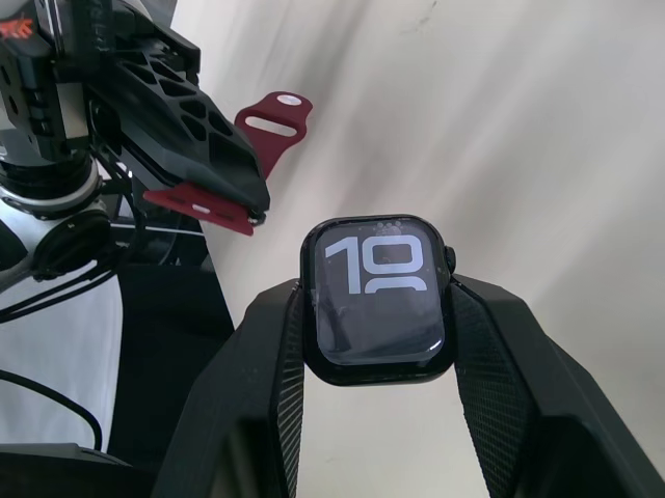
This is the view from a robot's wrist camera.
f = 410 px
### How far is it from pixel (92, 73) over to pixel (428, 101)?
[a] 0.075 meters
[b] 0.125 meters
[c] 0.343 meters
[d] 0.207 meters
[b]

### Tell me the distance from the viewpoint to pixel (54, 201).
[a] 0.484 meters
[b] 0.265 meters
[c] 1.613 meters
[d] 0.884 meters
[b]

### Pixel (381, 197) vs pixel (392, 251): is the first one nearer the camera?
[a] No
[b] Yes
[a]

### What's the camera depth reading for pixel (428, 101)?
[a] 0.271 meters
[b] 0.420 meters
[c] 0.175 meters
[c]

### Could you estimate how far pixel (612, 310) is from the camera?
[a] 0.187 meters
[b] 0.113 meters
[c] 0.068 meters
[b]

### Looking at this photo, would you say pixel (92, 73) is nearer to the camera than pixel (336, 329)?
[a] No
[b] Yes
[a]

### How far does pixel (392, 251) sit from pixel (54, 201)?
[a] 0.258 meters
[b] 0.121 meters
[c] 0.177 meters
[a]

